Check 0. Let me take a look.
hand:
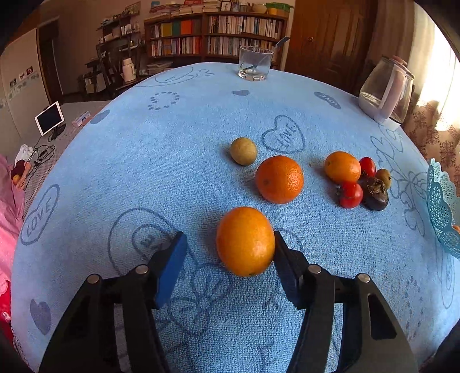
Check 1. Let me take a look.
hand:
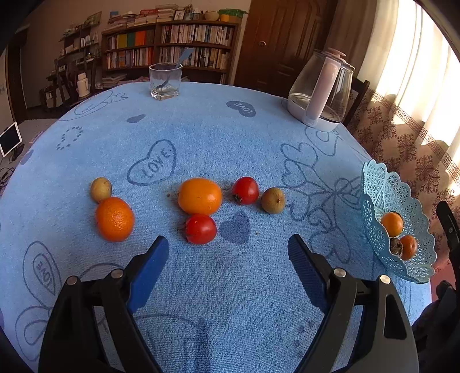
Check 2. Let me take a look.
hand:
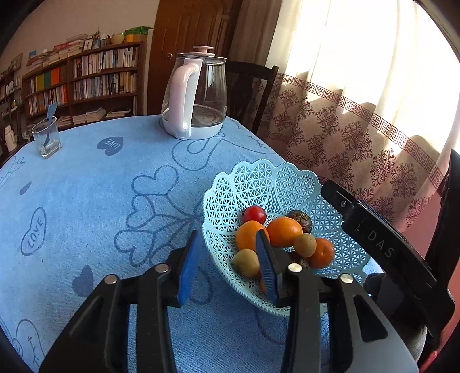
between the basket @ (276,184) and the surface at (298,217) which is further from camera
The basket @ (276,184).
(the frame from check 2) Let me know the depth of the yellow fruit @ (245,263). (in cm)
15 cm.
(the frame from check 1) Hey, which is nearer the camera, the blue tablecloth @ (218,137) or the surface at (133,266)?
The surface at (133,266).
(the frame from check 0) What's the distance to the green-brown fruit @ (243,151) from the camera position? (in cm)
16 cm.
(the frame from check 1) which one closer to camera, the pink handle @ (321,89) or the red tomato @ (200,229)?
The red tomato.
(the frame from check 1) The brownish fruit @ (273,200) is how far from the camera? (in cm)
17 cm.
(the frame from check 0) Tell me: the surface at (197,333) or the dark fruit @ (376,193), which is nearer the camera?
The surface at (197,333).
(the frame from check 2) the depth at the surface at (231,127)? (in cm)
45 cm.
